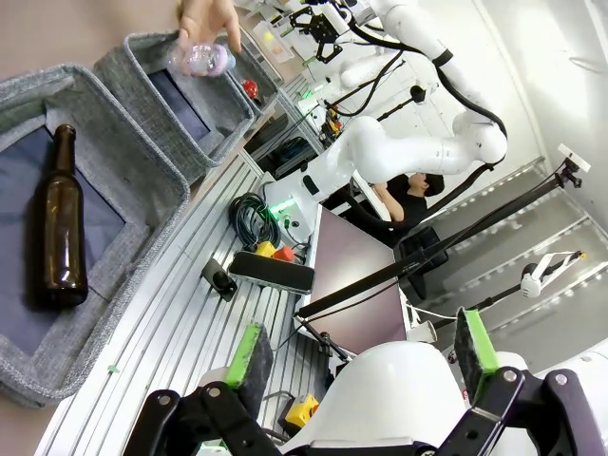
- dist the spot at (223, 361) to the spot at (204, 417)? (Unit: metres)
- 0.548 m
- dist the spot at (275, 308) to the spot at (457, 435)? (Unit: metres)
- 0.759 m
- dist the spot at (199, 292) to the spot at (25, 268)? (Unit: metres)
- 0.407 m
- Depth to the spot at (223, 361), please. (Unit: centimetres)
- 59.3 cm
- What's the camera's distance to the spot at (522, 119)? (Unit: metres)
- 3.136 m
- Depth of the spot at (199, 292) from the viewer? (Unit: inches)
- 24.9 in
